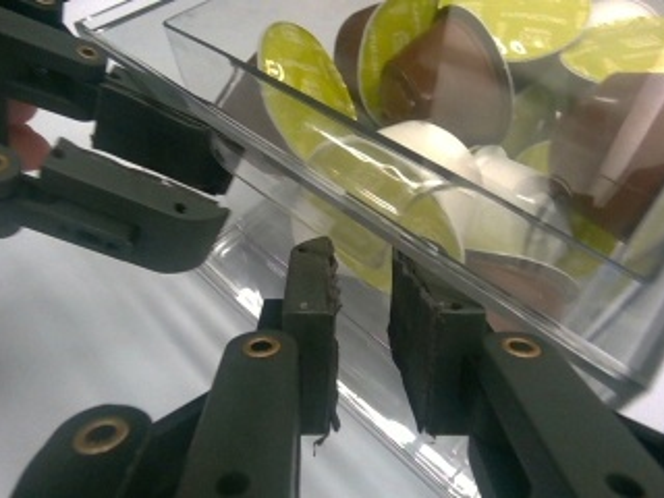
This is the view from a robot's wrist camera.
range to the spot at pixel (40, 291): 206 millimeters
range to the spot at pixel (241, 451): 46 millimeters
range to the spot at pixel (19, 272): 214 millimeters
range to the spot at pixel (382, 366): 177 millimeters
